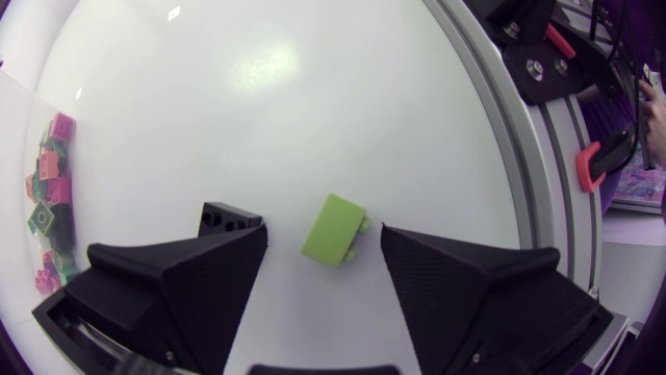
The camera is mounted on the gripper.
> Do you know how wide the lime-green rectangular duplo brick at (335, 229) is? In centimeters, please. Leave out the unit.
1.9
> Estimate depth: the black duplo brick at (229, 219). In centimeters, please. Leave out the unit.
12.1
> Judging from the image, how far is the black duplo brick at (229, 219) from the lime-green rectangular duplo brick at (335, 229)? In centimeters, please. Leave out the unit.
5.9
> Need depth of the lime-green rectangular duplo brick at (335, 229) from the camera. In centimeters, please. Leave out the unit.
10.4
